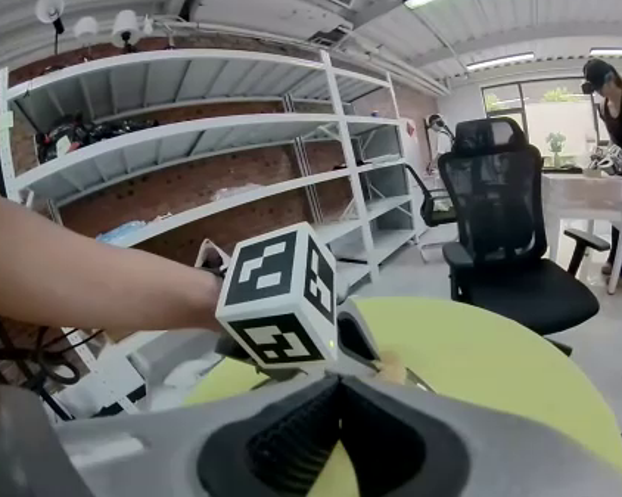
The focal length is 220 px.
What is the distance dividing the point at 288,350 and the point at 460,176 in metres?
1.14

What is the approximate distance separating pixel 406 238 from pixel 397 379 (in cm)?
241.6

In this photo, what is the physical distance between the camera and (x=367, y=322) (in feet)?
1.27

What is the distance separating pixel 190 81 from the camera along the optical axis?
121.9cm

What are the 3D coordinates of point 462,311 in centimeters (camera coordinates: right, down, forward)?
(26.1, 10.8, 32.6)

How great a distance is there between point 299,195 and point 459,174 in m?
1.57

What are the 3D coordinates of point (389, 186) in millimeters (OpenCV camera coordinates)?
(962, -779, 2619)

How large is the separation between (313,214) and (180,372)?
1.78 metres

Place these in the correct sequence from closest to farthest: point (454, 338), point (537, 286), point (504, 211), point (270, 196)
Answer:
1. point (454, 338)
2. point (537, 286)
3. point (504, 211)
4. point (270, 196)

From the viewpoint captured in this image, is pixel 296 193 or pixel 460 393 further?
pixel 296 193

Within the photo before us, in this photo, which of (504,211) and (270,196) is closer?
(504,211)

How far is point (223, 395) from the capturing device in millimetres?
310

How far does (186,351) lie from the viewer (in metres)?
1.44

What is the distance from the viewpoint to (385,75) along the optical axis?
2999mm

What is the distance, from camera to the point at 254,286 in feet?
0.45

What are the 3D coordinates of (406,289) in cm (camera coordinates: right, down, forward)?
(80.2, 34.6, 175.8)

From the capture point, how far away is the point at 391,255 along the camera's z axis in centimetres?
248.2

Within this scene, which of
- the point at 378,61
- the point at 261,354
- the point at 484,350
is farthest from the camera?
the point at 378,61

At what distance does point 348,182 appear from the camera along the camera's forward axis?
264.6 cm

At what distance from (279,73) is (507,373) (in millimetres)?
2001

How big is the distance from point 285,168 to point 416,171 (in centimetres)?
163.6

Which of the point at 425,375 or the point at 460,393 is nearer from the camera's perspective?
the point at 460,393

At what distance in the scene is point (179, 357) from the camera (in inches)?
54.73
